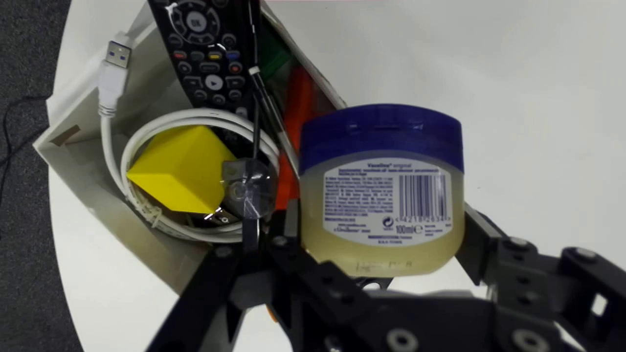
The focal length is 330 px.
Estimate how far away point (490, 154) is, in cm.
30.6
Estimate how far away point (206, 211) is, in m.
0.25
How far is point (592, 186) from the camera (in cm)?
30.7
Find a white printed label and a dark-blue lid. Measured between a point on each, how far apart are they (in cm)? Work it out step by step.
White printed label: pixel (388, 193), depth ≈ 13.3 cm
Dark-blue lid: pixel (381, 126), depth ≈ 13.5 cm
Gap across the image ≈ 2.7 cm
Depth gap = 13.5 − 13.3 = 0.2 cm
Straight-line distance = √(gap across the image² + depth gap²) = √(2.7² + 0.2²) = 2.7 cm
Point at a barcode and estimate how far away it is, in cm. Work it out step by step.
Location: (422, 187)
Edges: (399, 198), (447, 198)
Apparent span = 447 − 399 = 48 px
Actual span ≈ 2.0 cm
Depth = focal length × actual span / apparent span = 330 × 2.0 / 48 = 13.8 cm
